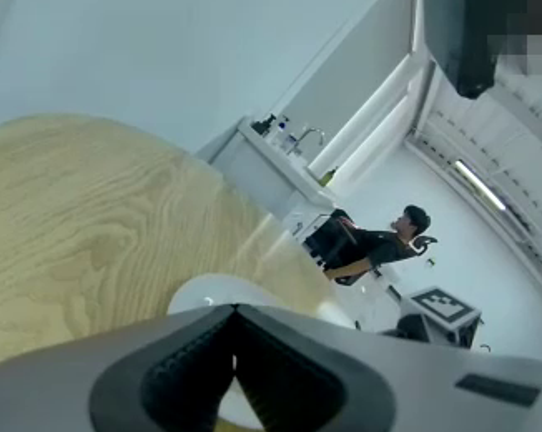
shallower of the spot at pixel column 353, row 196 and the spot at pixel column 64, row 0 = The spot at pixel column 64, row 0
the spot at pixel column 285, row 186 z distance from camera = 93.8 centimetres
the spot at pixel column 268, row 29 z-depth = 73.2 centimetres
viewer distance to the spot at pixel column 57, row 29 = 34.2 centimetres
